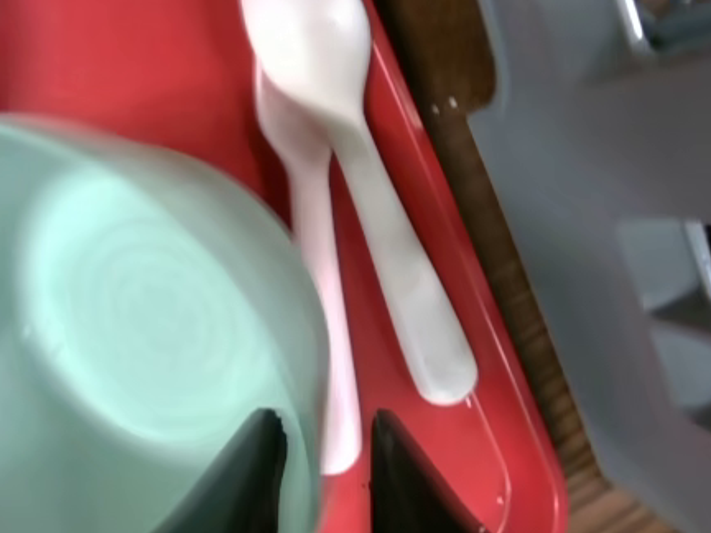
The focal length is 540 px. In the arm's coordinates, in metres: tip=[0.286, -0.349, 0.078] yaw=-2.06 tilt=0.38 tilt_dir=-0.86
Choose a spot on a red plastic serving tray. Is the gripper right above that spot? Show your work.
Red plastic serving tray: pixel (91, 38)
Going straight down, the gripper lands at: (288, 323)
Gap right in the picture ≈ -0.059 m
Gap up in the picture ≈ 0.089 m
Picture right, in the arm's axes = (cos(yaw), sin(yaw)) = (cos(-2.06), sin(-2.06)) = (-0.470, -0.883)
Picture up, in the arm's axes = (-sin(yaw), cos(yaw)) = (0.883, -0.470)
Move = gap right × picture right + gap up × picture up = -0.059 × (-0.470, -0.883) + 0.089 × (0.883, -0.470) = (0.106, 0.010) m
Goal = tip + move = (0.286, -0.349) + (0.106, 0.010) = (0.392, -0.339) m
Length of the move = √(0.106² + 0.010²) = 0.106 m
Lined up (within 0.02 m)? 0.106 ≥ 0.02, so no
